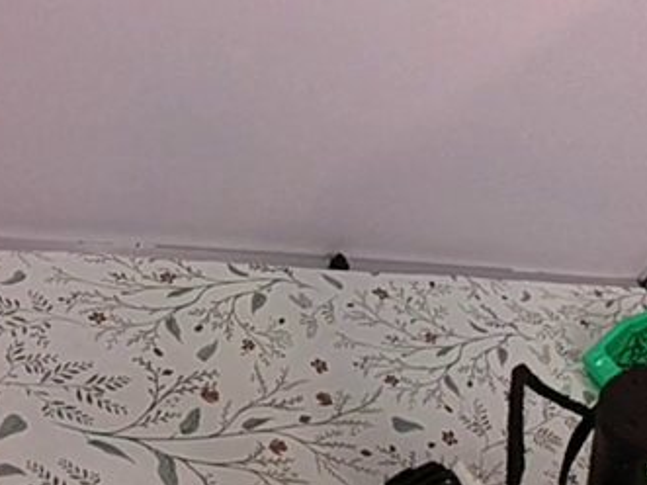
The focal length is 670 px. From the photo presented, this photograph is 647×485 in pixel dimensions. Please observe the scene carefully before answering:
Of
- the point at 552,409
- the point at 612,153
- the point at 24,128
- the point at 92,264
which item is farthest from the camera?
the point at 612,153

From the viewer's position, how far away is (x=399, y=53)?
62.7 cm

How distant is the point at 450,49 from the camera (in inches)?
25.18

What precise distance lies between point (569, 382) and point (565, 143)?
0.284 m

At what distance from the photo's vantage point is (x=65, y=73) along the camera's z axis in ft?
1.790

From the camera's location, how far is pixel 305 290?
0.704 metres

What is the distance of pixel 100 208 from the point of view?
652 millimetres

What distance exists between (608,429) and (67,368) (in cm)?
43.2

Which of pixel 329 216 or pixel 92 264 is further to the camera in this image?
pixel 329 216

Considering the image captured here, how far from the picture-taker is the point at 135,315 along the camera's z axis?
0.600m

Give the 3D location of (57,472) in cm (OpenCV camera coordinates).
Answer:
(-19.9, 17.1, 45.1)

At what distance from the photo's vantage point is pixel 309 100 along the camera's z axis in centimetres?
63.8

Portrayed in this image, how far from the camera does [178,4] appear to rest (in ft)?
1.754

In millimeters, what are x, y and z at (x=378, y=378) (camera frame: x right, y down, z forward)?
(54, 132, 639)

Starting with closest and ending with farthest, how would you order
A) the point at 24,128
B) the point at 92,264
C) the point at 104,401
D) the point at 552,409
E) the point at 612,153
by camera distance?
the point at 104,401 < the point at 24,128 < the point at 92,264 < the point at 552,409 < the point at 612,153

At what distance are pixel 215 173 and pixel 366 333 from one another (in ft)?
0.738

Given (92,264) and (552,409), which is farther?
(552,409)

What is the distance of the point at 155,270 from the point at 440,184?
1.099 ft

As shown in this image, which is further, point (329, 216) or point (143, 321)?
point (329, 216)

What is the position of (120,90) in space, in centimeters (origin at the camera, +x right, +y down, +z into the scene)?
(-18.3, -13.8, 57.3)

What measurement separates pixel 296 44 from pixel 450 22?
154 mm

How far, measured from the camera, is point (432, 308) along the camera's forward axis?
0.752 metres

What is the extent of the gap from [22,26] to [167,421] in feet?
1.158
